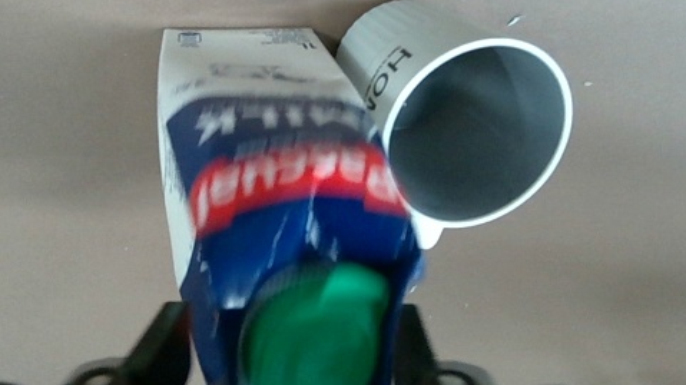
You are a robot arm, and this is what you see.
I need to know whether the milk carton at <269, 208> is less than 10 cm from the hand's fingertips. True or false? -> True.
